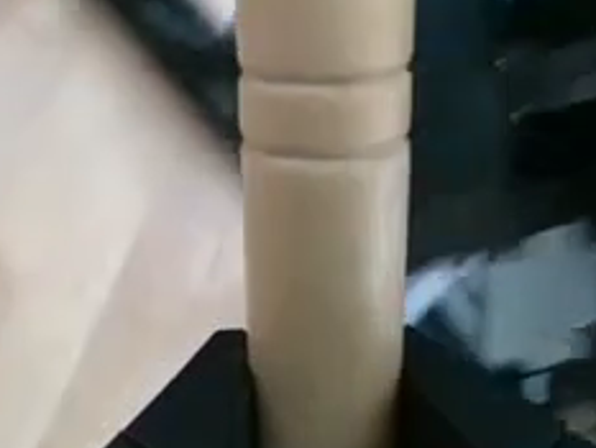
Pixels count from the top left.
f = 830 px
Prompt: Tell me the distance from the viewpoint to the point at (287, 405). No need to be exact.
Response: 9 centimetres

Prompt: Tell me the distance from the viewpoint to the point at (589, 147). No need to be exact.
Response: 16 centimetres

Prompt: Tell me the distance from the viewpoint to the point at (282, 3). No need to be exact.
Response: 8 centimetres

